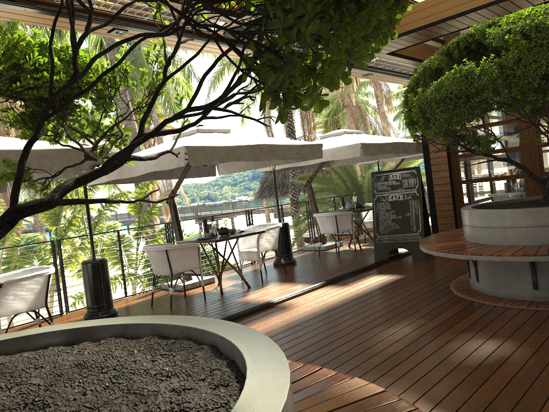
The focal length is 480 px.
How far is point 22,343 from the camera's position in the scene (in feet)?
5.95

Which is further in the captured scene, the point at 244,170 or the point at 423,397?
the point at 244,170

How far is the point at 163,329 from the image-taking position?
5.72 feet

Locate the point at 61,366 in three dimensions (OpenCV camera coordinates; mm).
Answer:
(-637, 507, 1420)

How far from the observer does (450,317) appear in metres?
4.17

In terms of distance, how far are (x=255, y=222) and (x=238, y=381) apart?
58.4m

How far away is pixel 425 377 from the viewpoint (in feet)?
9.85

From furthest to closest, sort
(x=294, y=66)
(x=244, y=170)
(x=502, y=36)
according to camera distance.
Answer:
(x=244, y=170), (x=502, y=36), (x=294, y=66)

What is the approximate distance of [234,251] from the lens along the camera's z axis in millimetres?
28929

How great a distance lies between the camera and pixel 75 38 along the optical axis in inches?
53.2

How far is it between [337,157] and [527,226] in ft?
12.6

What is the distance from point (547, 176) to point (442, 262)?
236 centimetres

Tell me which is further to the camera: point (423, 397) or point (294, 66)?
point (423, 397)

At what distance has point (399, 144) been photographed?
835cm

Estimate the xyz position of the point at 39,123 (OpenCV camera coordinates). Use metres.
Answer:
(-0.68, -0.21, 1.38)

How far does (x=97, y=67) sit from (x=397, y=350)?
278cm

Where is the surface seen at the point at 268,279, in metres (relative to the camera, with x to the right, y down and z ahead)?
(-0.08, 1.21, 6.96)

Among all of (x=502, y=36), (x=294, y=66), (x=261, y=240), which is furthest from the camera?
(x=261, y=240)

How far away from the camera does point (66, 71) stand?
2217 mm

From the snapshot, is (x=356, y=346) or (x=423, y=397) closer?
(x=423, y=397)

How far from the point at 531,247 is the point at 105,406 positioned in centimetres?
407

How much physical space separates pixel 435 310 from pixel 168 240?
14.5ft

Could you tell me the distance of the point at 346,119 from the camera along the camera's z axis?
19513 millimetres
